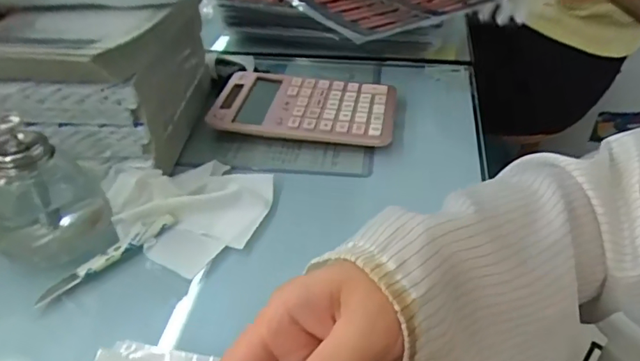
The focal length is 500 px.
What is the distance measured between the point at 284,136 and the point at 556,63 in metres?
0.680

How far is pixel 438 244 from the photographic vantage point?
230 millimetres

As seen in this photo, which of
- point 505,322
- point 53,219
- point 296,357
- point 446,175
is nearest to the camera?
point 296,357

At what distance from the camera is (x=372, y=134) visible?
17.77 inches

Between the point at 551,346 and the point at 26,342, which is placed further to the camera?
the point at 26,342

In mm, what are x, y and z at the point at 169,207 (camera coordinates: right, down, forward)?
(-115, 21, 382)

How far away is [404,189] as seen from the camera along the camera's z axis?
2.062 feet

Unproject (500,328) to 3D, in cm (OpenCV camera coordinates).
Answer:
(9.1, 7.5, 25.3)

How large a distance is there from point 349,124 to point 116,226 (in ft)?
0.720

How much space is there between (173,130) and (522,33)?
2.097 ft

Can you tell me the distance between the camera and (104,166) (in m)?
0.405

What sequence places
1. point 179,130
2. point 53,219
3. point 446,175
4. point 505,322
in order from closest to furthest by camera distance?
point 505,322 → point 53,219 → point 179,130 → point 446,175

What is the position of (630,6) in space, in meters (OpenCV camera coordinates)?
(0.451, -0.253, 0.725)

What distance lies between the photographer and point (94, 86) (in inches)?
14.09

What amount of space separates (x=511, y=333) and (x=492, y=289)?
0.089 feet

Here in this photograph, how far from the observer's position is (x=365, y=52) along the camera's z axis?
23.16 inches

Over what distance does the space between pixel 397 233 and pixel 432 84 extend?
35.4cm

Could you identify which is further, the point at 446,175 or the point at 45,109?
the point at 446,175

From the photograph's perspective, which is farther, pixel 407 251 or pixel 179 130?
pixel 179 130

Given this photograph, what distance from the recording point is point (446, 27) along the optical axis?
0.559 meters

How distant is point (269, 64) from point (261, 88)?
0.071 m

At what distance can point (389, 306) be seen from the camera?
0.208 metres

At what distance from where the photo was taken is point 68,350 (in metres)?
0.479
